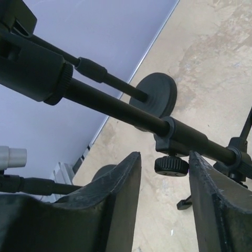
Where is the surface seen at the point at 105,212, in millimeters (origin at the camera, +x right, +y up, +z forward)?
(-6, -28, 76)

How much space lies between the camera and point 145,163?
0.382m

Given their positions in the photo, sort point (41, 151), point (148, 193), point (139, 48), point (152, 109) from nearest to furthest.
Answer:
point (148, 193)
point (152, 109)
point (139, 48)
point (41, 151)

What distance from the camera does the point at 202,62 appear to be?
350mm

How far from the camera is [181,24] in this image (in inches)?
16.63

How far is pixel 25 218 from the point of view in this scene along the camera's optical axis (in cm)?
4.0

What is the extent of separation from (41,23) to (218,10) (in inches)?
12.57

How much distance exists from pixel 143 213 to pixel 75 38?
0.362 metres

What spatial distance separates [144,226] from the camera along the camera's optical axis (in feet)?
1.118

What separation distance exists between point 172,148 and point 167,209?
19.2 centimetres

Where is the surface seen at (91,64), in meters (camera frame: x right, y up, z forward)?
(-0.046, 0.086, 0.333)

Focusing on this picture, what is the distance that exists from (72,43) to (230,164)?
1.339 ft

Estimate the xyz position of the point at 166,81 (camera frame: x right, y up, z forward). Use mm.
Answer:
(70, 74, 382)

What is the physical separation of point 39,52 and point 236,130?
0.782 ft

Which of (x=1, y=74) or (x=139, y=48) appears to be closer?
(x=1, y=74)

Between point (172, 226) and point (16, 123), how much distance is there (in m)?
0.393

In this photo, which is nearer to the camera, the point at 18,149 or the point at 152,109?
the point at 18,149

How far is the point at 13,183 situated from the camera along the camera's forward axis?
1.088 feet

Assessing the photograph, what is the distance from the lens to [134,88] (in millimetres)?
382

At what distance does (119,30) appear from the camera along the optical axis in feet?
1.657

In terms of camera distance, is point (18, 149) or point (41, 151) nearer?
point (18, 149)

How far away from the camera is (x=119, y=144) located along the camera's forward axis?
1.502 ft

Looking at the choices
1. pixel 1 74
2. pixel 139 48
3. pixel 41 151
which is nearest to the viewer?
pixel 1 74
